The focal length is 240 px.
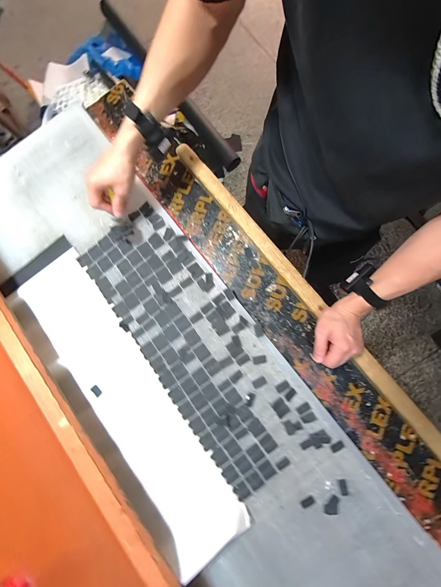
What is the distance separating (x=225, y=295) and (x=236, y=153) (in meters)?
1.46

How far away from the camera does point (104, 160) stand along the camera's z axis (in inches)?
18.29

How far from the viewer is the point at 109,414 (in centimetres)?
52.4

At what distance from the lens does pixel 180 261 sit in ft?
1.82

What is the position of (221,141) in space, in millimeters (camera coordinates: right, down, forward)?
(9, -1053, 1633)

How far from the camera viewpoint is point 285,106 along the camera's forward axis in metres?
0.36

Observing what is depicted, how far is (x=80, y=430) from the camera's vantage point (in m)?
0.44

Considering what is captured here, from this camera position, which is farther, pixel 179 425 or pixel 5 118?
pixel 5 118

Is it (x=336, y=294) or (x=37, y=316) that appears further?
(x=336, y=294)

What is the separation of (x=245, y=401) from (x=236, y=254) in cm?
33.3

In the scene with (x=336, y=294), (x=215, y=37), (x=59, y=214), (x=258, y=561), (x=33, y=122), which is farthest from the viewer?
(x=33, y=122)

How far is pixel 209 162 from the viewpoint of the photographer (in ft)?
5.35

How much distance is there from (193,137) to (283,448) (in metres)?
1.78

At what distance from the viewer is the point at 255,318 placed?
1.799 feet

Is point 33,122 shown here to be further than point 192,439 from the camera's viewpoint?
Yes

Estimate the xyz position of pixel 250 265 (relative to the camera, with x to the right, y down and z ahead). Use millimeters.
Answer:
(71, -67, 567)

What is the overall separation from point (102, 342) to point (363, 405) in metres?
0.59

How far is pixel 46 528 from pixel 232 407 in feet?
1.12

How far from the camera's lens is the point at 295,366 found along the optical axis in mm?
530

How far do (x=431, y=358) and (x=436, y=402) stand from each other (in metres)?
0.24

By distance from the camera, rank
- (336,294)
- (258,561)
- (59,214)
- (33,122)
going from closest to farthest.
(258,561) → (59,214) → (336,294) → (33,122)

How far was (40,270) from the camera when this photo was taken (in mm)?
573

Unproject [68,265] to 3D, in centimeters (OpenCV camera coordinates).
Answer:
(-36.6, -6.7, 56.8)
